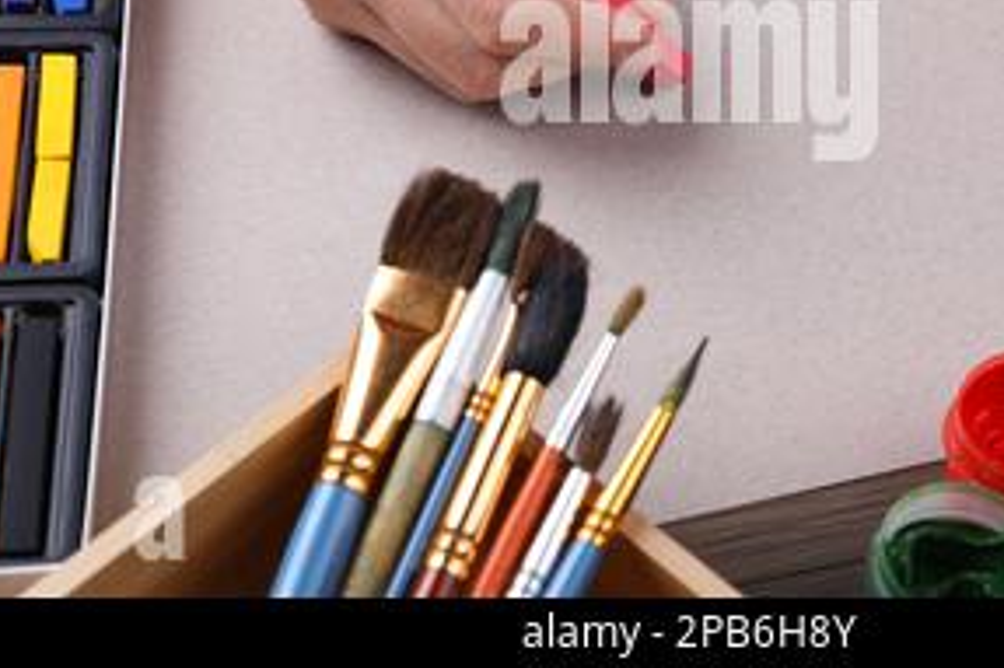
Can you measure the paintbrush at (386, 368) to the wooden box at (264, 512)?
A. 0.112 m
B. 0.059 m

B. 0.059 m

Tell me how far into the scene the wooden box at (264, 512) sits, measured from the camera.
A. 0.347 m
B. 1.557 m
C. 0.735 m
D. 3.300 m

C. 0.735 m

How far is it from the yellow pastel stick at (54, 159) over to the point at (851, 351)?
A. 0.408 m
B. 0.693 m
C. 0.240 m
D. 1.177 m

C. 0.240 m

Depth-wise, the paintbrush at (386, 368) or the yellow pastel stick at (54, 159): which comes first?
A. the paintbrush
B. the yellow pastel stick

A. the paintbrush

Any idea how far the point at (788, 250) is from the point at (568, 187)?
A. 0.069 m
B. 0.136 m

A. 0.069 m

What distance is the point at (788, 250) from the camera at?
A. 0.867 m
B. 0.614 m

A. 0.867 m

Please report the distance between the lens and the point at (851, 351).
A. 3.893 m
B. 0.849 m
C. 1.411 m
D. 2.344 m

B. 0.849 m

what is distance of the point at (568, 187) to the camera
A. 0.875 m
B. 1.446 m
C. 0.530 m
D. 2.390 m

A. 0.875 m

